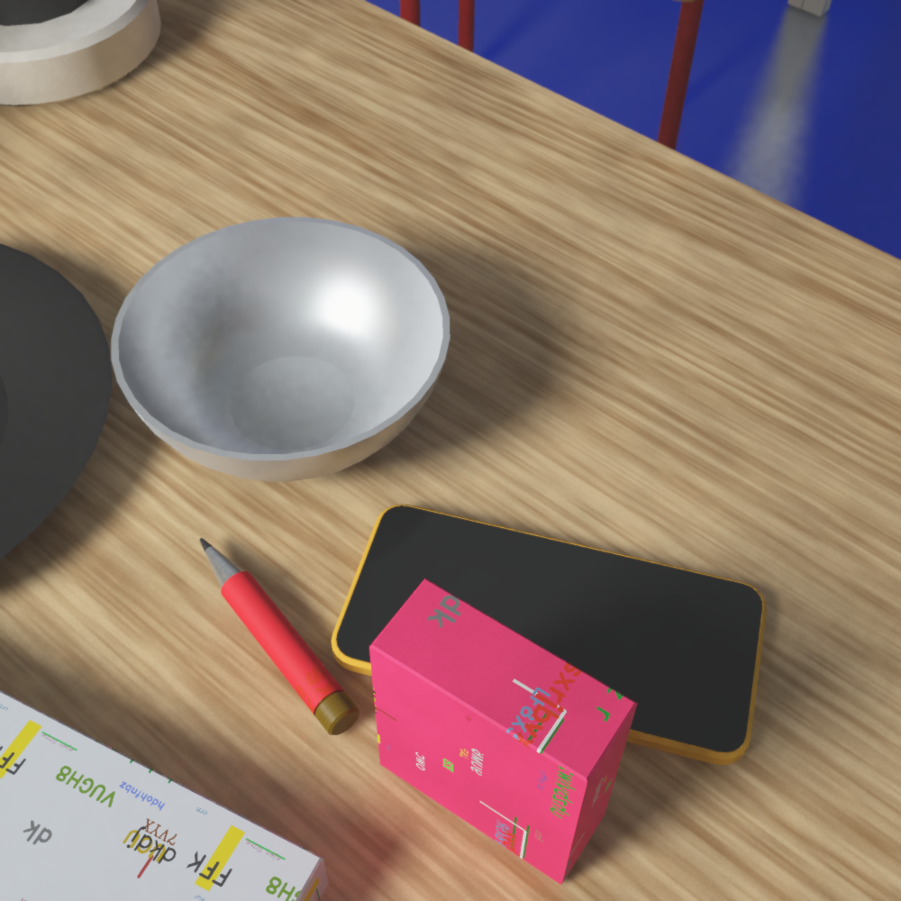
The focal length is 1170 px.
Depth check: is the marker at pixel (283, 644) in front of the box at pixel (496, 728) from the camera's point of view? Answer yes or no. No
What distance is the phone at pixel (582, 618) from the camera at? That's 45.8 cm.
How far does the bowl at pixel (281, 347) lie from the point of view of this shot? Roughly 55.1 cm.
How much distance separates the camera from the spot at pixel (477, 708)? Around 34.6 cm.
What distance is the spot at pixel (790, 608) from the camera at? Estimated at 47.1 cm.
